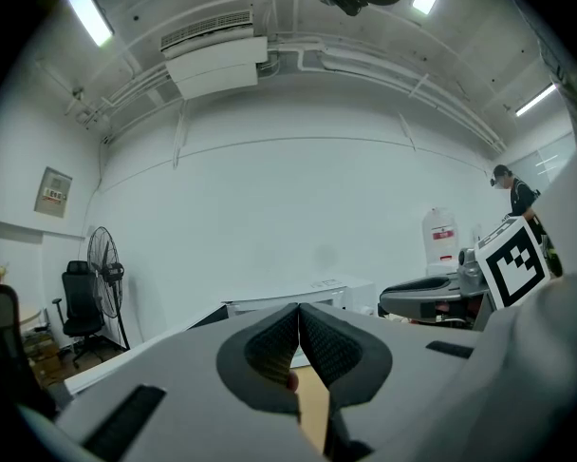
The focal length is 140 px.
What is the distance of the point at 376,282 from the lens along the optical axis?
3.269 ft

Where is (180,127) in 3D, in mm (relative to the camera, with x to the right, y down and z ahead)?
(-1169, -1111, 1151)

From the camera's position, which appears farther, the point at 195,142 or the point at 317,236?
the point at 195,142

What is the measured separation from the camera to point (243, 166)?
1134 millimetres

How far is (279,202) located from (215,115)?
1298mm

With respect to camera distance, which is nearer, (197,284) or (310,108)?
(197,284)

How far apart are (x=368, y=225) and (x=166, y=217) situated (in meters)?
1.736

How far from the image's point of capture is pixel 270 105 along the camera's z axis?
4.152 ft

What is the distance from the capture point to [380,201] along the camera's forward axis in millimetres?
1103

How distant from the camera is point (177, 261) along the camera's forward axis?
3.300 feet

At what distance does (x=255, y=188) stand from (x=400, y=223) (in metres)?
1.293

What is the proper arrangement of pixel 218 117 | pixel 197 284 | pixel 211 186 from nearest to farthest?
pixel 197 284
pixel 211 186
pixel 218 117

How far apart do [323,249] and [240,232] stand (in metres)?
0.629

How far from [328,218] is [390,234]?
0.573 m

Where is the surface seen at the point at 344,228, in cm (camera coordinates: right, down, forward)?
(43.0, -1.9, 106.2)

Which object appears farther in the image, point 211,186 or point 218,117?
point 218,117

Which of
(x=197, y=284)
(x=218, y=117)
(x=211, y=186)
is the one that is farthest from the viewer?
(x=218, y=117)

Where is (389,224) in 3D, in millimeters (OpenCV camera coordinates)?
(868, -57, 1072)

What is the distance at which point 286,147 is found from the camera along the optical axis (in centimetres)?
116.8

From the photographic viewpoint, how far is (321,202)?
109.2cm

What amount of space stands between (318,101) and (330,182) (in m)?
1.091

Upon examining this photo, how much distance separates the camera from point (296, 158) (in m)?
1.152

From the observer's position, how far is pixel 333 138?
119.7 centimetres
